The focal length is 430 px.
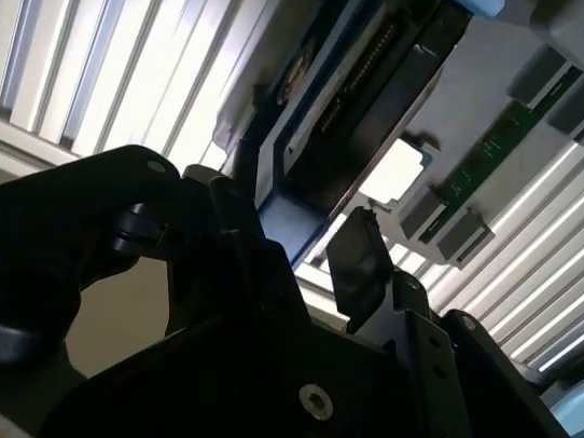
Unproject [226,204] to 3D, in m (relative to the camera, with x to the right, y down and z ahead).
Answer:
(-0.017, -0.004, 0.112)

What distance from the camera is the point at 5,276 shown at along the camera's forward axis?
0.064 m

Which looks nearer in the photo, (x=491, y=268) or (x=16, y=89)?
(x=16, y=89)

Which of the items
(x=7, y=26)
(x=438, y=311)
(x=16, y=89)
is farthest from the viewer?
(x=438, y=311)

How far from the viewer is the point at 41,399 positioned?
6.0 cm

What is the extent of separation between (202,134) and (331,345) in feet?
0.714

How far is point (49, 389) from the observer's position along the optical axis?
0.202 feet

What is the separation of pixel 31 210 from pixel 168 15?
0.199m

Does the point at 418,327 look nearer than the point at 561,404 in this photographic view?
Yes

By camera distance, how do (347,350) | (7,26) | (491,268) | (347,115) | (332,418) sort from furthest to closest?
(491,268) → (7,26) → (347,115) → (347,350) → (332,418)

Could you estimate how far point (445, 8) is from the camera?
103mm

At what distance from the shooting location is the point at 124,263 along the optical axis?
0.095 m

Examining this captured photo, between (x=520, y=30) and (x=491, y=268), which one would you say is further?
(x=491, y=268)

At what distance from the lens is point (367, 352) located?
0.090 m

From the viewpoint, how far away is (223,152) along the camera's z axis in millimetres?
284

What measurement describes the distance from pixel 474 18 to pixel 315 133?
0.174 m

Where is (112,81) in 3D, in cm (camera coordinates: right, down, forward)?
(-11.1, -8.5, 25.9)

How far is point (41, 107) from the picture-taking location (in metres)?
0.267

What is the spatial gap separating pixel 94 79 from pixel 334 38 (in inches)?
7.03

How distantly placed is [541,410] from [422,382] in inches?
1.29

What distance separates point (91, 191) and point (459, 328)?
9.5cm

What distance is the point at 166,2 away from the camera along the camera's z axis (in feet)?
0.771

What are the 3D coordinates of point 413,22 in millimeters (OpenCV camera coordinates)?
(30, -49, 105)
